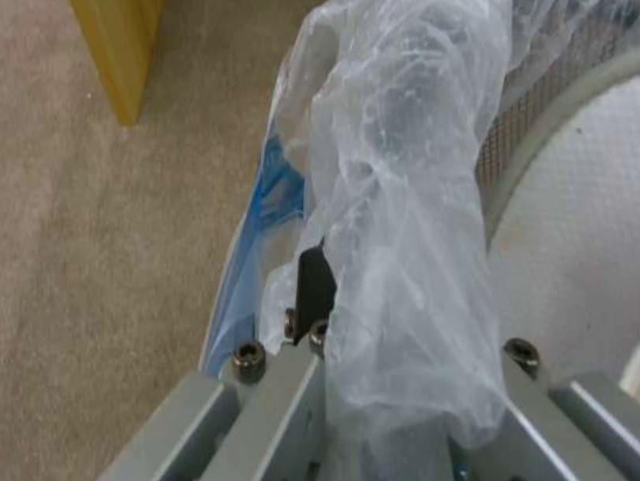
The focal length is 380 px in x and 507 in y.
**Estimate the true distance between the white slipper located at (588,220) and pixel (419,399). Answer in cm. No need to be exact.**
approx. 12 cm

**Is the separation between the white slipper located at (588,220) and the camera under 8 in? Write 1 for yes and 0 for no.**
1

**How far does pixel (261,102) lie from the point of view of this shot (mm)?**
approx. 618 mm

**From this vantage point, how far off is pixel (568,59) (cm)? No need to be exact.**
approx. 15 cm

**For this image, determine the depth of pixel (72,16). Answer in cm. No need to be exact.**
approx. 68 cm

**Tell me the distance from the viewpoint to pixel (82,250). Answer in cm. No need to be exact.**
approx. 50 cm

